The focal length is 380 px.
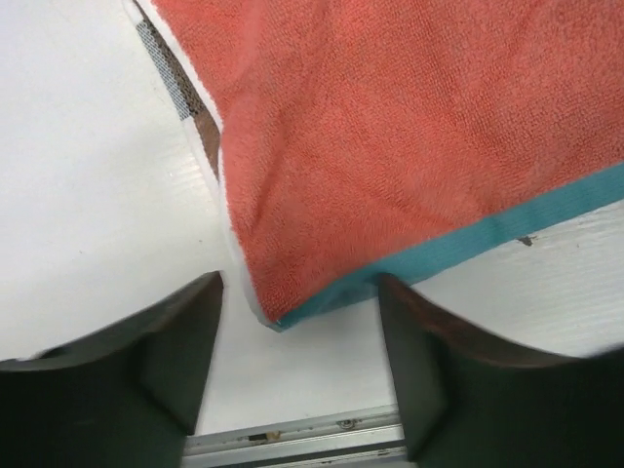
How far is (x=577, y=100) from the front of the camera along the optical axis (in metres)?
0.145

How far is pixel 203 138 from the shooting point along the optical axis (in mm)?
184

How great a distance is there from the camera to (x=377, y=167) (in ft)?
0.535

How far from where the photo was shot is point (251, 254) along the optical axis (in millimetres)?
173

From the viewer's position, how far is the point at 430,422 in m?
0.086

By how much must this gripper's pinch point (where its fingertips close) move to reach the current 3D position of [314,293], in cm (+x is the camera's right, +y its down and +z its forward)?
(0.6, 0.9, 2.6)

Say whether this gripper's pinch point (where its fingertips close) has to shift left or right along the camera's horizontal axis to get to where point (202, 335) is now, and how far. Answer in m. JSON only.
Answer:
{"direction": "left", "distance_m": 0.030}

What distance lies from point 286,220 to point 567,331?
13.9 centimetres

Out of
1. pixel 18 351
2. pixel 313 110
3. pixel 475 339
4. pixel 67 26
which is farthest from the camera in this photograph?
pixel 18 351

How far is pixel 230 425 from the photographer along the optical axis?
218mm

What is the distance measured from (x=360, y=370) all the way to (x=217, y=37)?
0.565 feet

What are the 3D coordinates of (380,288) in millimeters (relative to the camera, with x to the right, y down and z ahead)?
(25, 19, 146)

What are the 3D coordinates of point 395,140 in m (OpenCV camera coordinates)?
(0.034, -0.042, 0.161)

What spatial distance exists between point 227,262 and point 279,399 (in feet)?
0.265

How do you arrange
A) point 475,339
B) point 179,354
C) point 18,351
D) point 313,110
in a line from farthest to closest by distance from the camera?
point 18,351 → point 313,110 → point 179,354 → point 475,339

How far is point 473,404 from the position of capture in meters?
0.063

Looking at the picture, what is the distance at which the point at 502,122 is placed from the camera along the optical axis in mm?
151

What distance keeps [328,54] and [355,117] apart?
0.028 metres

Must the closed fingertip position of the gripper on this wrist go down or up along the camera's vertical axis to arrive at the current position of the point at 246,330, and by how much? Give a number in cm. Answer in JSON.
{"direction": "down", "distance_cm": 3.2}

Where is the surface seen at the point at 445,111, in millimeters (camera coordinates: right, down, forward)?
(54, -53, 156)

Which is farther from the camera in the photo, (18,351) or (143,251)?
(18,351)

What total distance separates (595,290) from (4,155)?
0.305m

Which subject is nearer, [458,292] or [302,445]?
[458,292]

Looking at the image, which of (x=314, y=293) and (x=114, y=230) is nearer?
(x=314, y=293)

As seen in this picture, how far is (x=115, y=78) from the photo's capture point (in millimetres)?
186

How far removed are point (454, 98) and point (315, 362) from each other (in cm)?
14.2

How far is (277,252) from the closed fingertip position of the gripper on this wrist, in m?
0.028
